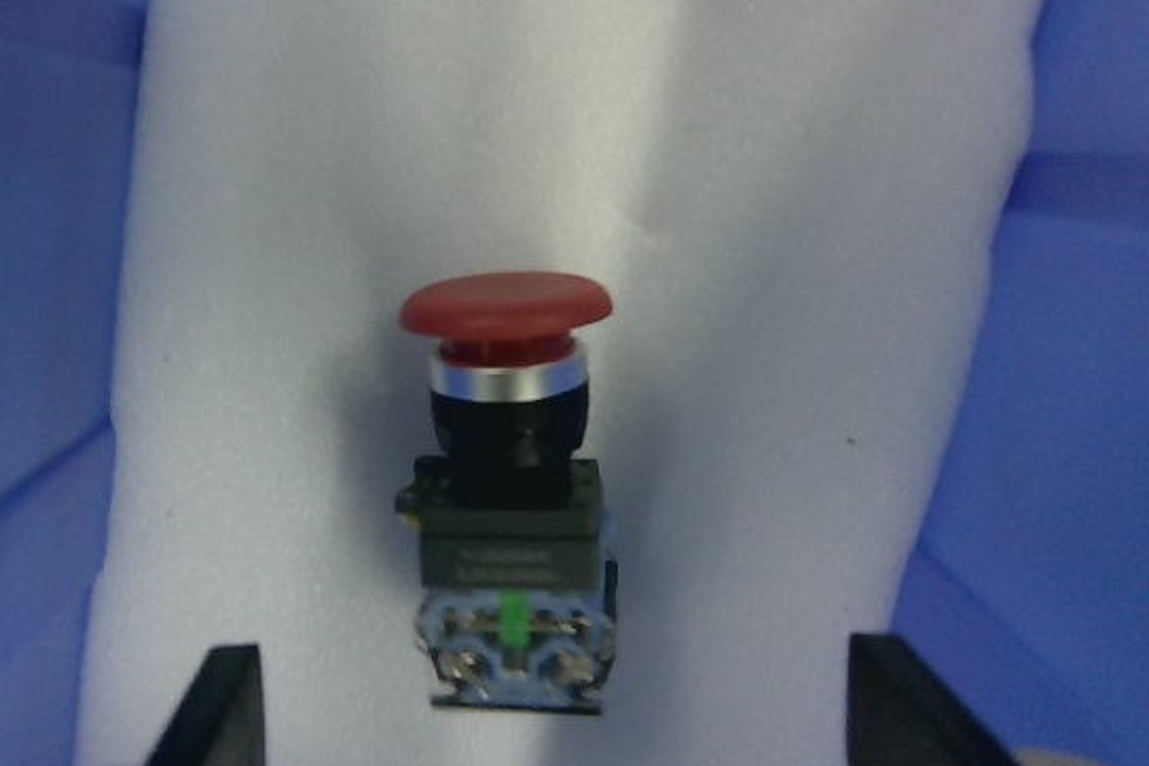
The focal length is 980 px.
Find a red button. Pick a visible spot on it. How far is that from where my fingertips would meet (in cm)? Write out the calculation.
Where the fingertips would meet: pixel (548, 661), depth ≈ 16.0 cm
Red button: pixel (502, 318), depth ≈ 16.9 cm
Forward = object depth - fingertip depth = 16.9 - 16.0 = 0.9 cm
Right of the fingertips ≈ -0.7 cm
Down from the fingertips ≈ -5.6 cm
Total distance = sqrt(forward^2 + right^2 + down^2) = sqrt(0.9^2 + (-0.7)^2 + (-5.6)^2) = 5.7 cm
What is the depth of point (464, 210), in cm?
19.8
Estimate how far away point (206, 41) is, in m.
0.191
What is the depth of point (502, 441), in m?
0.174
